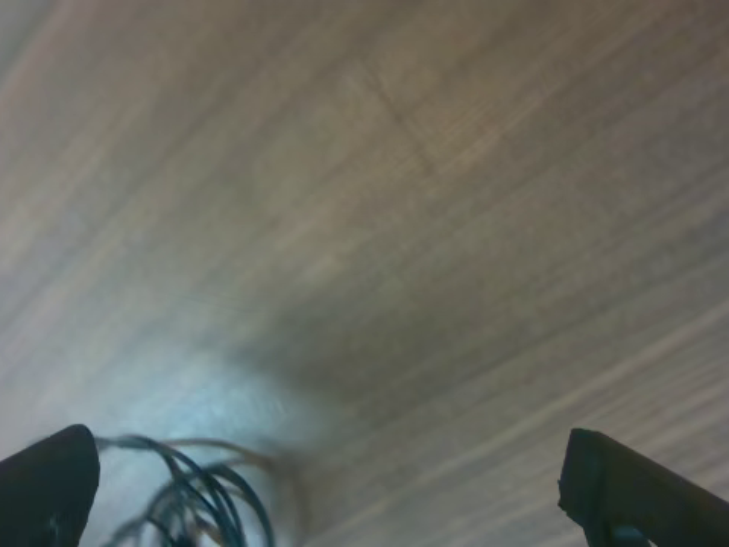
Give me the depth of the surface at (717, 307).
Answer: around 0.211 meters
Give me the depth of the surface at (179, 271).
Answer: around 0.334 meters
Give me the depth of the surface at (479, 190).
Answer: around 0.258 meters
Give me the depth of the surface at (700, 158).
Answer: around 0.221 meters
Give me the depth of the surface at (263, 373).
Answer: around 0.297 meters
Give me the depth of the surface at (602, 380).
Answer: around 0.225 meters
